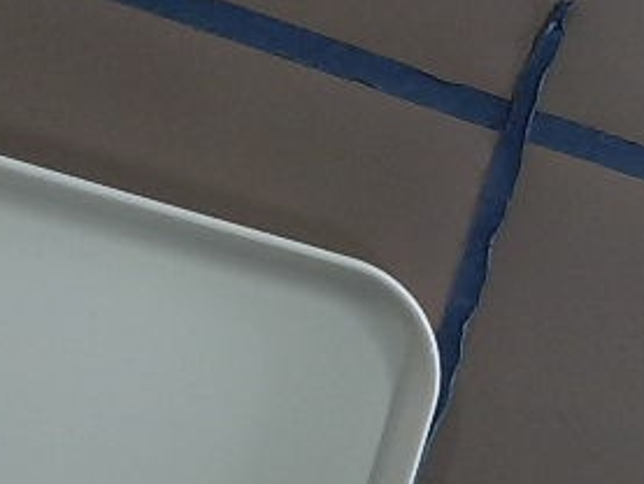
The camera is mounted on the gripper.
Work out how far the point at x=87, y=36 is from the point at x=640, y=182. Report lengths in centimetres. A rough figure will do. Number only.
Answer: 17
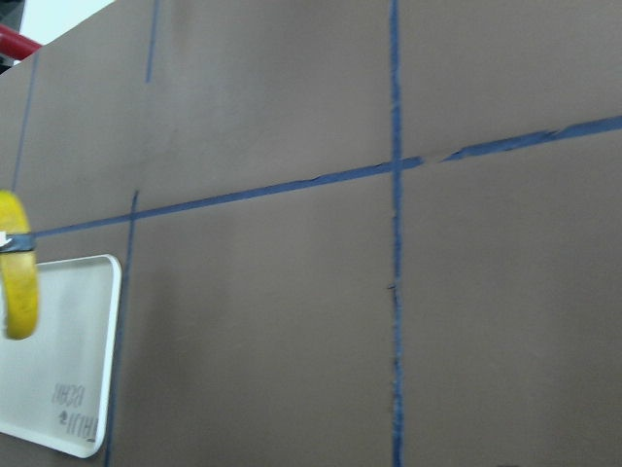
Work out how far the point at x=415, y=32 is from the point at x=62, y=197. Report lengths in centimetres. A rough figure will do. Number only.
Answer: 63
